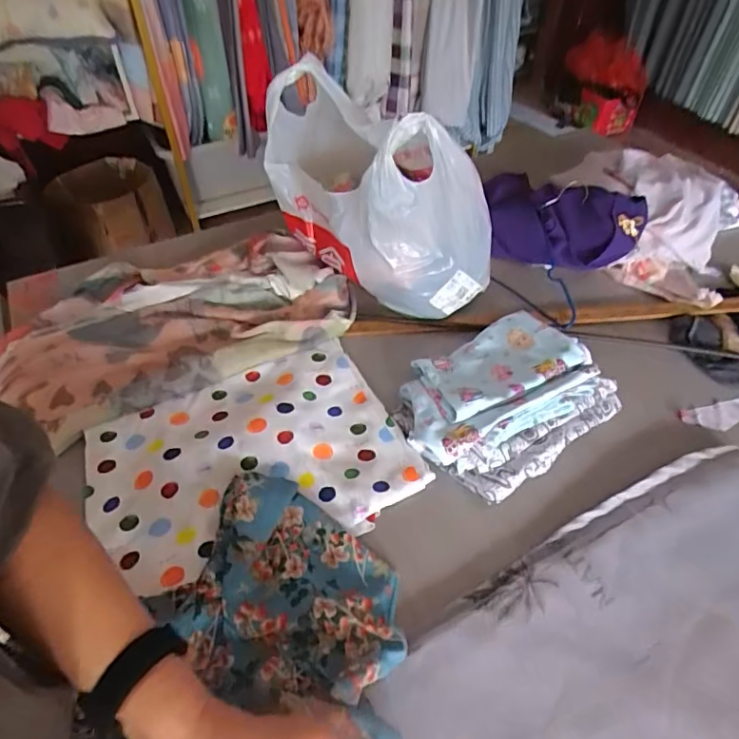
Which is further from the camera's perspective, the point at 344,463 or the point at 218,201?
the point at 218,201

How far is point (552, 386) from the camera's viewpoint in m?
0.614

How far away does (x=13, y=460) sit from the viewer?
1.121 ft

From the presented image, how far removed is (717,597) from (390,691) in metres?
0.313

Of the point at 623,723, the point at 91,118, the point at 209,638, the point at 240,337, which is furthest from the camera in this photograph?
the point at 91,118

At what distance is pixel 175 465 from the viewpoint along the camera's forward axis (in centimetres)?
59.4

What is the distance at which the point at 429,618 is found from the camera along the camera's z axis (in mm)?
502

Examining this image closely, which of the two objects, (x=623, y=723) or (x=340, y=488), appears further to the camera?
(x=340, y=488)

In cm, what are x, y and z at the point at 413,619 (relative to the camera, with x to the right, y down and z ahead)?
(4.1, 23.3, 50.3)

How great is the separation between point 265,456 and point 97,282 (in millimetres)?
420

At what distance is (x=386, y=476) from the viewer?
59.5 cm

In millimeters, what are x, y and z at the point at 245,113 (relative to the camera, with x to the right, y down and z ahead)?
(-487, -1009, 2055)

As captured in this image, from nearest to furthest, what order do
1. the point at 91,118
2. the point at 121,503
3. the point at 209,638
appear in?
the point at 209,638, the point at 121,503, the point at 91,118

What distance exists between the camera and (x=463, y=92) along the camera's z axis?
2.559 meters

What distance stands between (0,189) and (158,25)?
2.375 ft

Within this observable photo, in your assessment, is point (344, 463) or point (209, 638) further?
point (344, 463)

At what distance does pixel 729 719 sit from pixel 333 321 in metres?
0.555

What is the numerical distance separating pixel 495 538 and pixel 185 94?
1.951 m

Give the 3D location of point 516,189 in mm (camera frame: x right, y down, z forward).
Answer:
(262, -319, 926)

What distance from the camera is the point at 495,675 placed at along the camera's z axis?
46.4cm

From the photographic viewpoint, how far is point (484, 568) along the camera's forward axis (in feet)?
1.781

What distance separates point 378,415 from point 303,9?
162.0cm

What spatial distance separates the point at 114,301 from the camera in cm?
78.2
